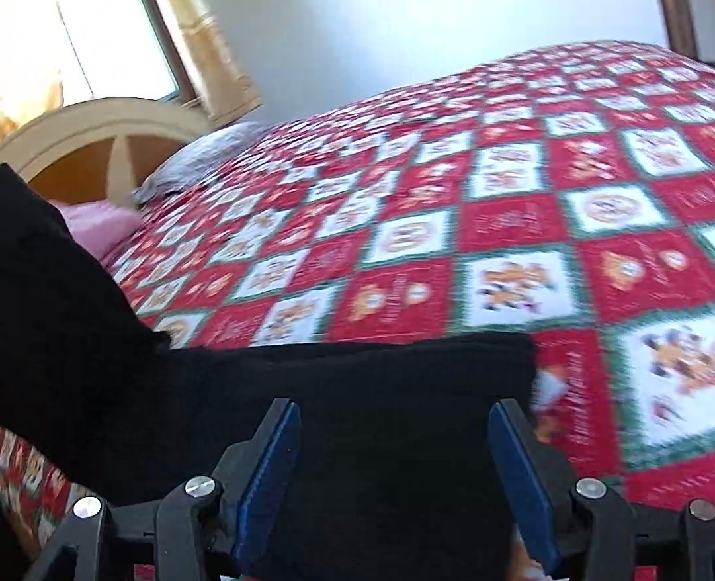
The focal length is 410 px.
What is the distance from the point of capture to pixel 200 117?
69.28 inches

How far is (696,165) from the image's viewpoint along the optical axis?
0.297m

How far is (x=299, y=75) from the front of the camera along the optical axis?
2.298m

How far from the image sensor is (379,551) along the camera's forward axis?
0.155 metres

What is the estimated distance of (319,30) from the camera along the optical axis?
2091 millimetres

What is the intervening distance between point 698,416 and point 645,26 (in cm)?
250.0

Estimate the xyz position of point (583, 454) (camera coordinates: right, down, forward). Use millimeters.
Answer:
(101, 74, 152)

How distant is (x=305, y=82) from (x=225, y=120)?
0.739 meters

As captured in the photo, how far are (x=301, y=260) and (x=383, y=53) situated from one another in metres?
2.140

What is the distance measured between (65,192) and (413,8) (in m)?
1.964

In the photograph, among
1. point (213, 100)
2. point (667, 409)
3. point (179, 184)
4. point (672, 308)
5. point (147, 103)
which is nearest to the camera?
point (667, 409)

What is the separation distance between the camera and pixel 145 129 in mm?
1469

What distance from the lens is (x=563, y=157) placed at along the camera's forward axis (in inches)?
16.30

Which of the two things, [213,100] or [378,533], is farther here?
[213,100]

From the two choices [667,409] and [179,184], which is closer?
[667,409]

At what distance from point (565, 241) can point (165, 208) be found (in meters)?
1.170

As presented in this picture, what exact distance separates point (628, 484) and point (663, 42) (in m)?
2.573

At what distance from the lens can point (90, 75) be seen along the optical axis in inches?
52.20

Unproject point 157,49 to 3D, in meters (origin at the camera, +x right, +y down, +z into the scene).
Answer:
(-1.076, -1.255, 1.675)

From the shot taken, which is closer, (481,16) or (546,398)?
(546,398)

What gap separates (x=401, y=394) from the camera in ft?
0.688

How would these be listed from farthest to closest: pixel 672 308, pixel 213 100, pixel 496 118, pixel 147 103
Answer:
1. pixel 213 100
2. pixel 147 103
3. pixel 496 118
4. pixel 672 308

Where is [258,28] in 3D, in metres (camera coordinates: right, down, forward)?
(-0.662, -1.657, 2.143)
